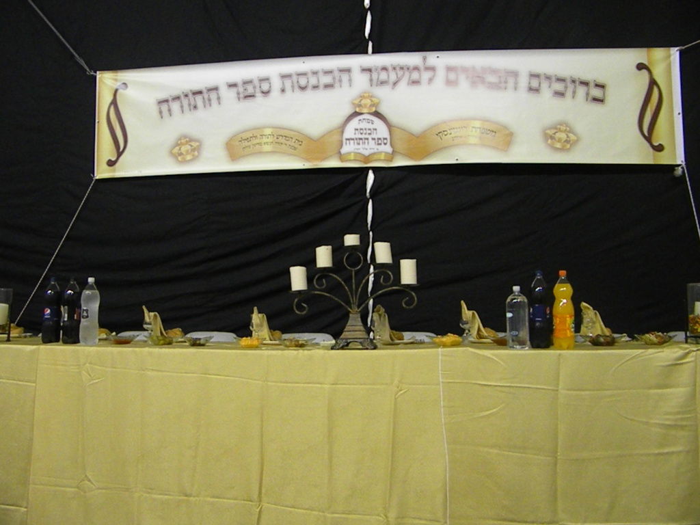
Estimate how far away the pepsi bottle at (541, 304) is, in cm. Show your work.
Edge pixels: (540, 270), (540, 349)
Actual span ≈ 32.9 cm
Span in pixels = 349 − 270 = 79 px
Focal length ≈ 570 px
Depth = focal length × actual span ÷ span in pixels = 570 × 32.9 ÷ 79 = 237.4 cm
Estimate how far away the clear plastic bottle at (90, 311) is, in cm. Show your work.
Edge pixels: (91, 277), (88, 345)
Actual span ≈ 33.4 cm
Span in pixels = √((91 − 88)² + (345 − 277)²) = 68 px
Depth = focal length × actual span ÷ span in pixels = 570 × 33.4 ÷ 68 = 280.0 cm
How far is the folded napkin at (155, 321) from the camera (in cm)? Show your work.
Edge pixels: (145, 306), (155, 336)
Actual span ≈ 16.2 cm
Span in pixels = √((155 − 145)² + (336 − 306)²) = 32 px
Depth = focal length × actual span ÷ span in pixels = 570 × 16.2 ÷ 32 = 288.6 cm
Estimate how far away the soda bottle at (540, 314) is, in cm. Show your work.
Edge pixels: (540, 270), (540, 349)
Actual span ≈ 33.1 cm
Span in pixels = 349 − 270 = 79 px
Depth = focal length × actual span ÷ span in pixels = 570 × 33.1 ÷ 79 = 238.8 cm
